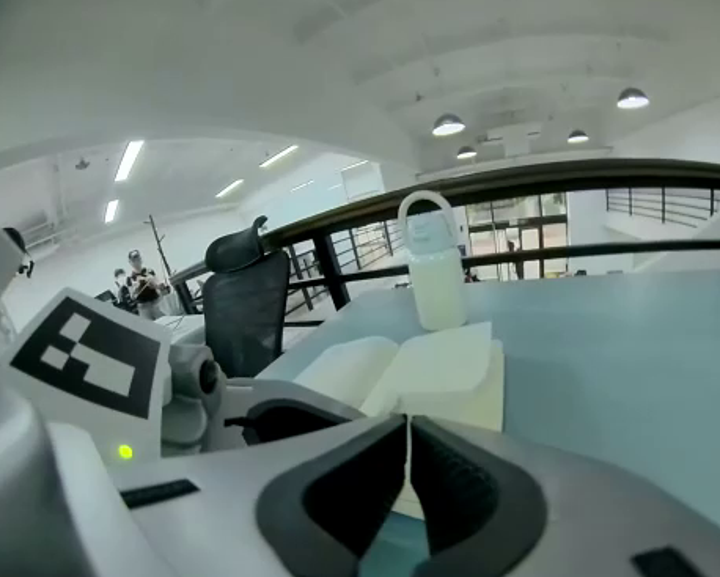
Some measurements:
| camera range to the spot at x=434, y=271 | 0.339 m |
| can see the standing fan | No |
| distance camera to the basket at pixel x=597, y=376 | Not in this picture |
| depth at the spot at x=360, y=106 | 3.637 m |
